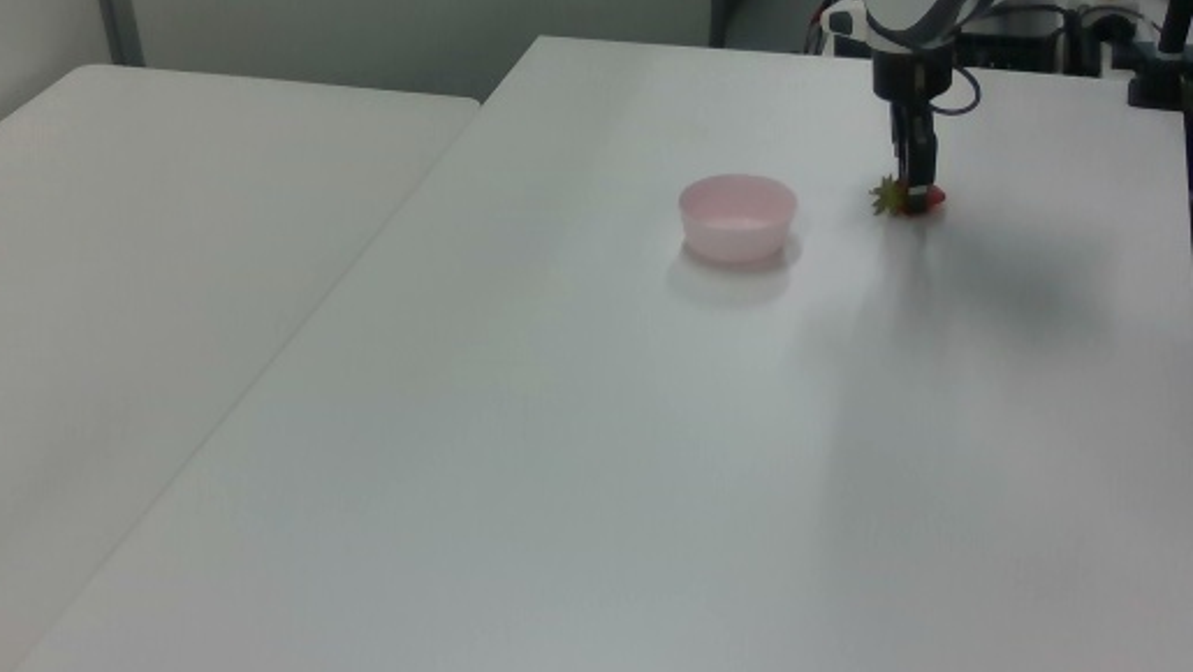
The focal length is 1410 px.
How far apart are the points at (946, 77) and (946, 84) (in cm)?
0.7
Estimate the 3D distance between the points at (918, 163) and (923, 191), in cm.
5.2
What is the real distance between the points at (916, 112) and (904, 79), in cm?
3.6
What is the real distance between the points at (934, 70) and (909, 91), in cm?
2.9
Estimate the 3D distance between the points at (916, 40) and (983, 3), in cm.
6.1
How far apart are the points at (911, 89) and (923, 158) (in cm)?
6.8
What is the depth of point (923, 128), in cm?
137.3
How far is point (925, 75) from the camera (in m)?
1.353
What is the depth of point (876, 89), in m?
1.390
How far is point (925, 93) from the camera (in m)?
1.364
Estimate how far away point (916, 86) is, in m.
1.360
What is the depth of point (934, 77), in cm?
135.7
